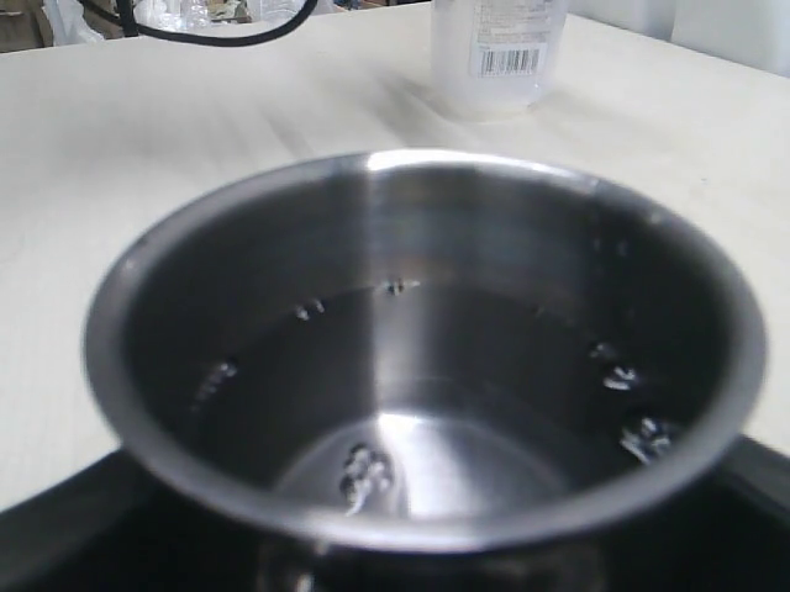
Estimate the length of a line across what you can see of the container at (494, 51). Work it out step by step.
Physical size ≈ 6.8 cm
Edge pixels: (431, 58), (553, 58)
Apparent size = 553 - 431 = 122 px
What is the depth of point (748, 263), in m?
0.218
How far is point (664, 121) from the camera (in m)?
0.331
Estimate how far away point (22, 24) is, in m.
1.693
